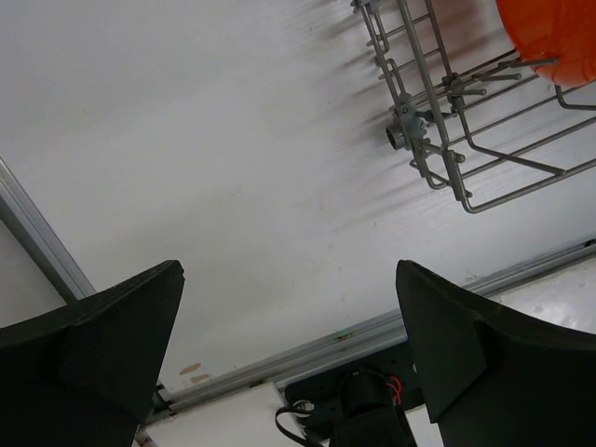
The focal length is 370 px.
Question: Check: the orange plate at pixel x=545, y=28 lies to the left of the end effector? (Y/N)
Answer: N.

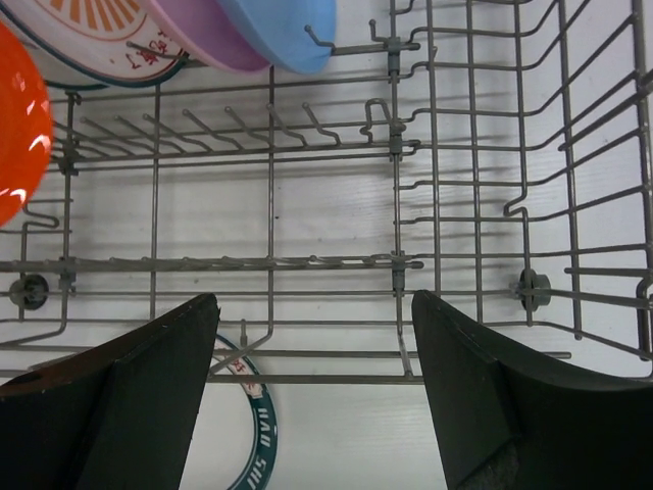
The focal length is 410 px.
Question: Check: the pink plate at pixel x=198, y=25 lies to the left of the end effector? (Y/N)
Answer: Y.

